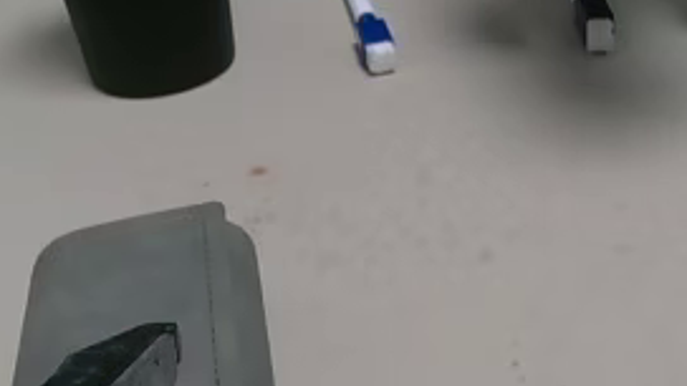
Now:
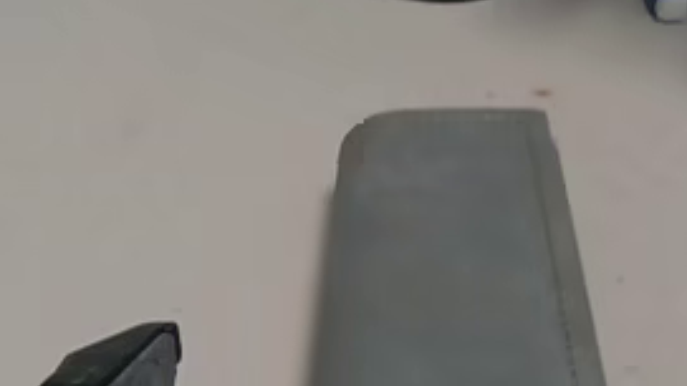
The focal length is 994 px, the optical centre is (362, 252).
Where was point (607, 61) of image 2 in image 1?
[325, 126]
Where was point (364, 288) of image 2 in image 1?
out of view
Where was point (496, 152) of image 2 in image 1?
[176, 254]
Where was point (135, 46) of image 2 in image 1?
out of view
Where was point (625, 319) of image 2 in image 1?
out of view
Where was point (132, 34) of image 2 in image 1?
out of view
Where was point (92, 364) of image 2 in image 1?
on the gripper
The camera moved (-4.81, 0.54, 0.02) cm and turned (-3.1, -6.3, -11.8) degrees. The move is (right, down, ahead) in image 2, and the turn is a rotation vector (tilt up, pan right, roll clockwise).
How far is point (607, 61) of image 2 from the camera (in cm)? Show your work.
Same point in image 1: (325, 126)
Lens distortion: small
Without the rotation = (325, 126) rotated by (3.1, 6.3, 11.8) degrees = (466, 77)
Disparity in x = 466 - 607 = -141 px
Pixels from centre = 466 - 362 = 104 px
Depth = (focal length * move right - pixels from centre * move ahead) / disparity = (994 * (-4.81) - 104 * 0.02) / (-141) = (-4781.14 - 2.08) / (-141) = -4783.22 / (-141) = 33.9 cm
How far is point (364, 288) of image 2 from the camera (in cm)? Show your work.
Same point in image 1: out of view, so can't triangulate
Estimated depth: about 20.2 cm
